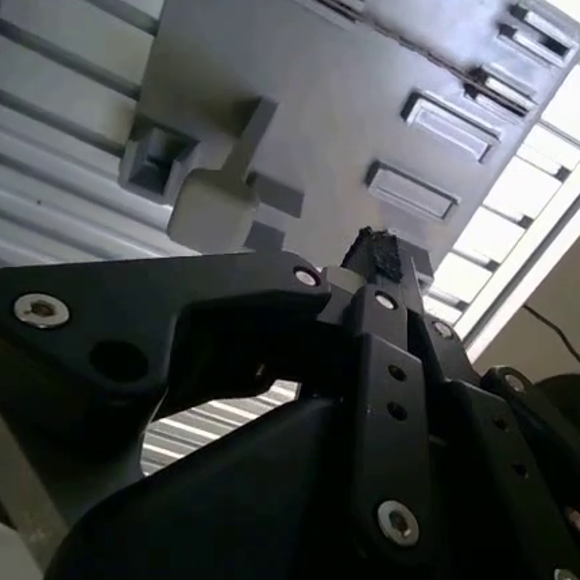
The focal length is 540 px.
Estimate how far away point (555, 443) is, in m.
0.101
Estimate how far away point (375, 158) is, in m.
0.331
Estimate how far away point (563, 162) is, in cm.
34.4
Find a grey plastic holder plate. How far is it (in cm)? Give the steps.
Position in the image: (236, 42)
Edges: (139, 114), (540, 114)
Size in the image = 540 − 139 = 401 px
Physical size ≈ 23.8 cm
Depth = focal length × physical size ÷ size in the image = 540 × 23.8 ÷ 401 = 32.0 cm
